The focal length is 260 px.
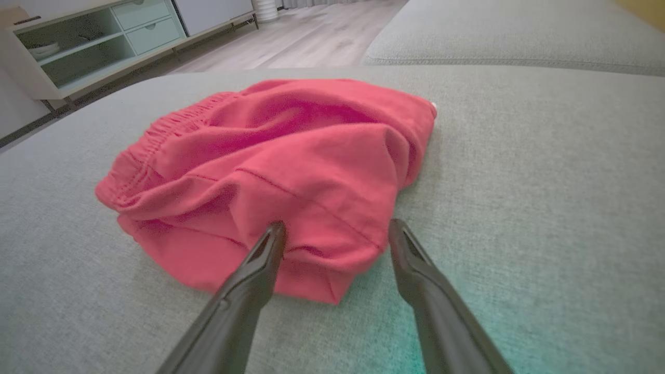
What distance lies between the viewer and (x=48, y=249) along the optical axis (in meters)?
0.17

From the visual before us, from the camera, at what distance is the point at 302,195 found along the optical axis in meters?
0.10

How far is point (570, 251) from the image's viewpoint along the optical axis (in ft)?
0.37

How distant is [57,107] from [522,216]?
2399mm

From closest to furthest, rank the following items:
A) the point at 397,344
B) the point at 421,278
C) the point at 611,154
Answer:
1. the point at 421,278
2. the point at 397,344
3. the point at 611,154

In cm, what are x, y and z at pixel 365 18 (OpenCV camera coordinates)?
(29.3, -172.0, 229.0)

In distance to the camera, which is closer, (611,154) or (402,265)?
(402,265)

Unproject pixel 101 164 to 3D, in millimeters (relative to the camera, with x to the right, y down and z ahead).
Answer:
(-219, -41, 235)

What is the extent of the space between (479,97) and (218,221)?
22.3 centimetres

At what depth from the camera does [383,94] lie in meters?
0.15

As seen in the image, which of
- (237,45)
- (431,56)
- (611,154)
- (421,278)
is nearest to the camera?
(421,278)

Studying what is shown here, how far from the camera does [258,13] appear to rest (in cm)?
269.2

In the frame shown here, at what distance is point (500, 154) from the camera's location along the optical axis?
6.24 inches

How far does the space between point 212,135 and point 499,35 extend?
52.6 centimetres

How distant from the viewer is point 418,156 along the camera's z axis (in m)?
0.14

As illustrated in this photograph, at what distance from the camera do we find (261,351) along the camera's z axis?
0.11 meters

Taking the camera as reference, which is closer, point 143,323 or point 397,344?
point 397,344

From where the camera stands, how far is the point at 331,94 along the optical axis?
0.12m

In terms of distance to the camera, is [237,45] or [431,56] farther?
[237,45]

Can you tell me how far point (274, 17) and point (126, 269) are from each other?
11.566 ft

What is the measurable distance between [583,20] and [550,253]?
579mm

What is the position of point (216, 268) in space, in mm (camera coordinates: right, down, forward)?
(-56, 29, 122)

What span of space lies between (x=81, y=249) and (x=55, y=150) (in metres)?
0.21
